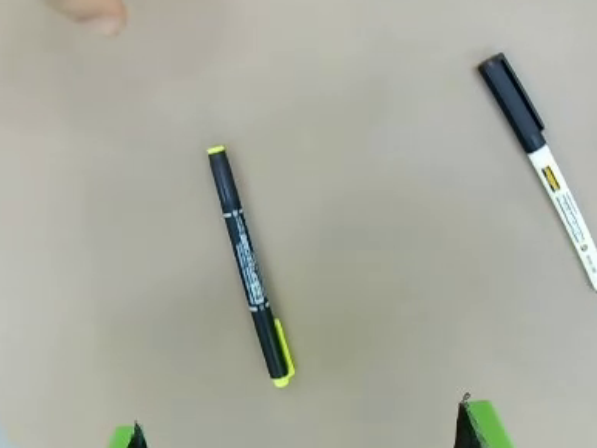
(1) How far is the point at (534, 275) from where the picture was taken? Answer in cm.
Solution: 28.2 centimetres
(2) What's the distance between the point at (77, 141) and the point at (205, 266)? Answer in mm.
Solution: 100 millimetres
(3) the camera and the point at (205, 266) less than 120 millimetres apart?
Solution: no
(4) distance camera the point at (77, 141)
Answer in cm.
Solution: 29.2 centimetres
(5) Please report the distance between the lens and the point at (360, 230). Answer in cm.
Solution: 28.7 centimetres
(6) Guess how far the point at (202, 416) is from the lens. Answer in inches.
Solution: 12.5 inches
